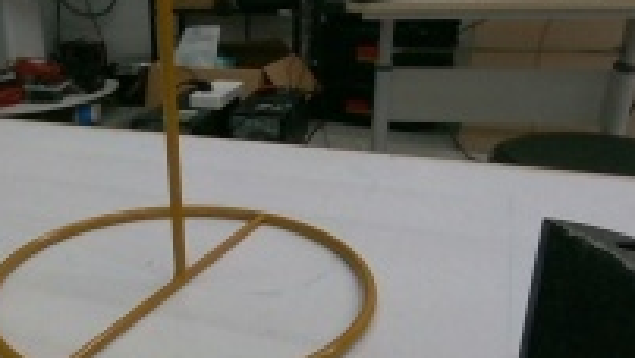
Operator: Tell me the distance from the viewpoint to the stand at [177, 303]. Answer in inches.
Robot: approx. 10.4 in
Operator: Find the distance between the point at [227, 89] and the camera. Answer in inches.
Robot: approx. 73.6 in
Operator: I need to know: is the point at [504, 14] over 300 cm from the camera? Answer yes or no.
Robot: no
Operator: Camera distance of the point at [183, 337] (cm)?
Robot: approx. 24.0 cm
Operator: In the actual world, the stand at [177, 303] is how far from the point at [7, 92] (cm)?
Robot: approx. 256.1 cm
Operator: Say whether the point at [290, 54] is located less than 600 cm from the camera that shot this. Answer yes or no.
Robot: yes
